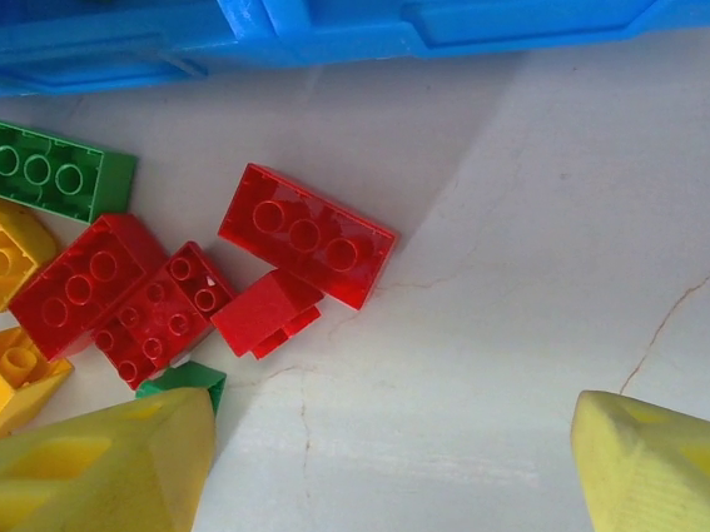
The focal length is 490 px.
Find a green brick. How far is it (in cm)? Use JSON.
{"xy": [45, 172], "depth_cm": 21.1}
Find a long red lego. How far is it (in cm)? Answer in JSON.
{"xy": [162, 319], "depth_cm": 20.2}
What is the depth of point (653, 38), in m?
0.183
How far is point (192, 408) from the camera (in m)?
0.085
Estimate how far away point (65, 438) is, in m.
0.071
